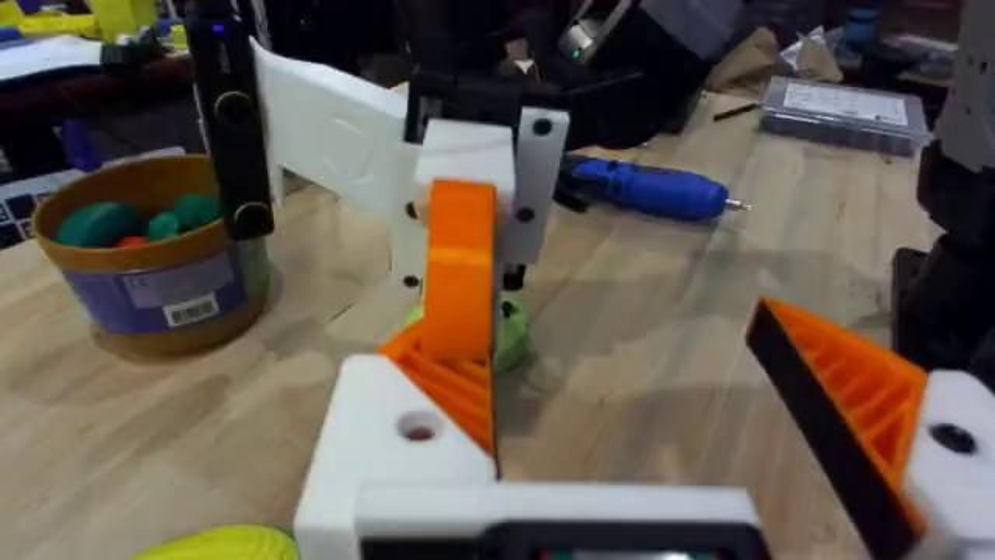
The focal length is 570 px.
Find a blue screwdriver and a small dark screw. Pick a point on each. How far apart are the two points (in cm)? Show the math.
Blue screwdriver: pixel (669, 193), depth ≈ 56.3 cm
Small dark screw: pixel (952, 436), depth ≈ 11.1 cm
Gap in the image plane ≈ 14.8 cm
Depth gap = 56.3 - 11.1 = 45.2 cm
Straight-line distance = √(gap in the image plane² + depth gap²) = √(14.8² + 45.2²) = 47.6 cm
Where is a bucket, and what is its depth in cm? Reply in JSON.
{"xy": [171, 294], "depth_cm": 37.0}
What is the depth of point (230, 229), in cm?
31.3
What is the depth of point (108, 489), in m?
0.323
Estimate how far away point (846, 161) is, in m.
0.706
